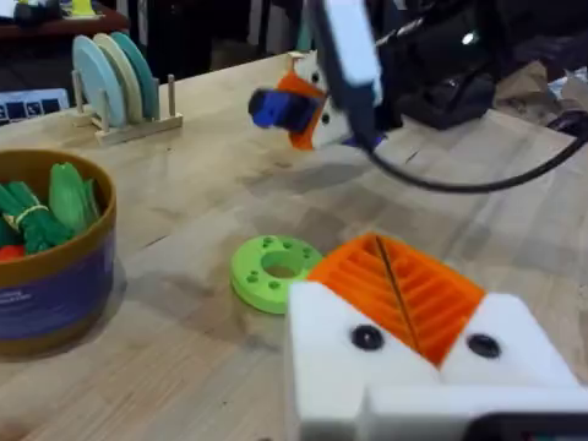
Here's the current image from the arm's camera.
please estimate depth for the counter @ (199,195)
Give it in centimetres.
50.7

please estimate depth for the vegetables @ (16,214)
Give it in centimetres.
30.0

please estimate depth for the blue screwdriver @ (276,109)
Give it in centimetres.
44.8

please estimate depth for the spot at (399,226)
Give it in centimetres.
51.9

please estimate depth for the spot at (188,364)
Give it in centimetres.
32.5

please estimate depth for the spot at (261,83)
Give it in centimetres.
83.7

